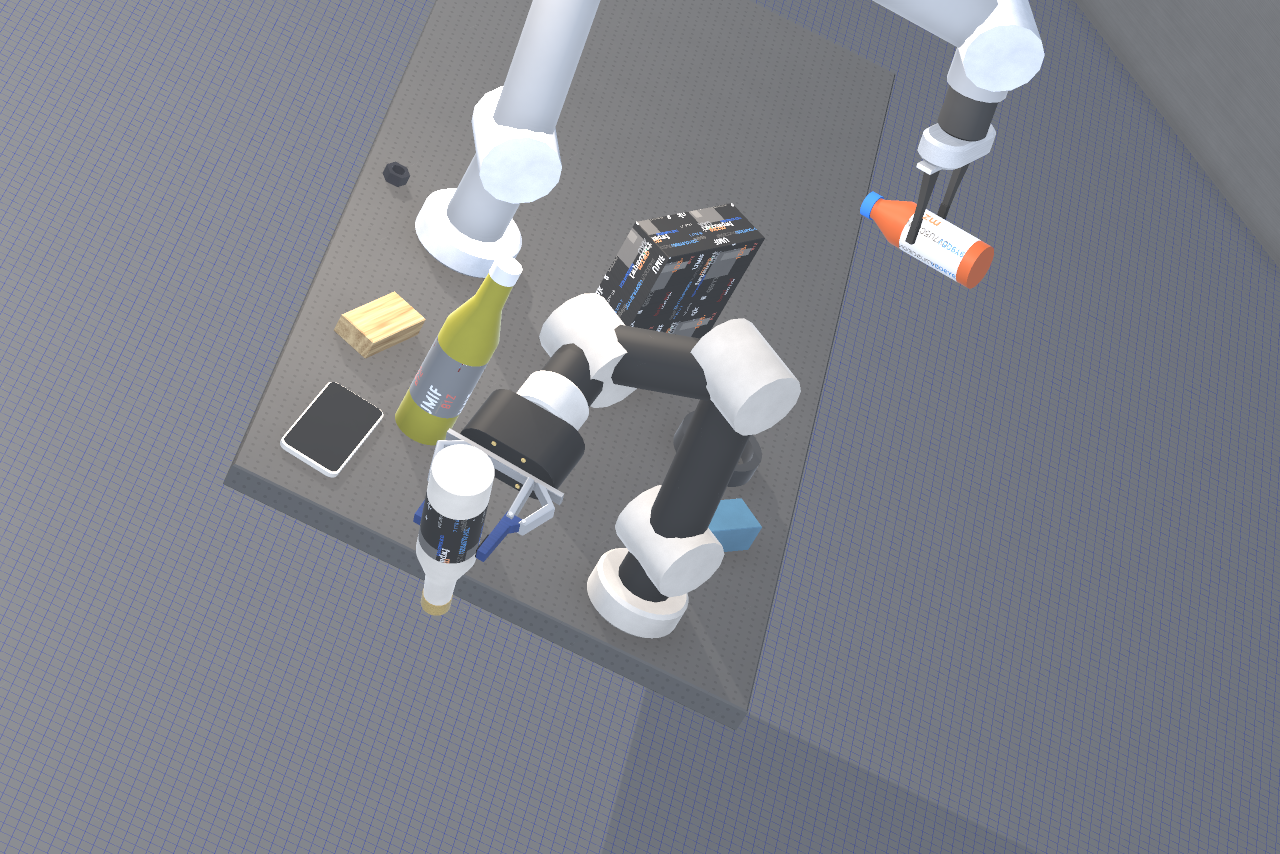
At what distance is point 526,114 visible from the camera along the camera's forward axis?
4.455 m

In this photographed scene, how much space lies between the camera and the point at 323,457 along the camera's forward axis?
419.4 centimetres

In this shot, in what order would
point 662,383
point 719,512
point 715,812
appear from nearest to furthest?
1. point 662,383
2. point 719,512
3. point 715,812

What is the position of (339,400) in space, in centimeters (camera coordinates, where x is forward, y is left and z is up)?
(427.7, 31.5, 2.8)

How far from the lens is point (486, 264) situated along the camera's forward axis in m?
4.554

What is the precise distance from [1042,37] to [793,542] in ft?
5.820

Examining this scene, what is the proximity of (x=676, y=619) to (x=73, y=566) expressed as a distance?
3.734ft

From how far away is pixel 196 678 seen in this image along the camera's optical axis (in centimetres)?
502.6

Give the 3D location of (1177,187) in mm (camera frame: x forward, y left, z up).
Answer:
(7065, -931, 415)

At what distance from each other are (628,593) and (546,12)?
64.7 centimetres

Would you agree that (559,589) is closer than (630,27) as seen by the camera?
Yes

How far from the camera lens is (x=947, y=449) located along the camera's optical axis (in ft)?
20.141

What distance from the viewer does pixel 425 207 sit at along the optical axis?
457.0 cm

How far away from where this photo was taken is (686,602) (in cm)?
423.7

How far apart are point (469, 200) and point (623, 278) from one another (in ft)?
0.748

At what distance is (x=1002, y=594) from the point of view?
5.919 m

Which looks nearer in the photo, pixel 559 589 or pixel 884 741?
pixel 559 589
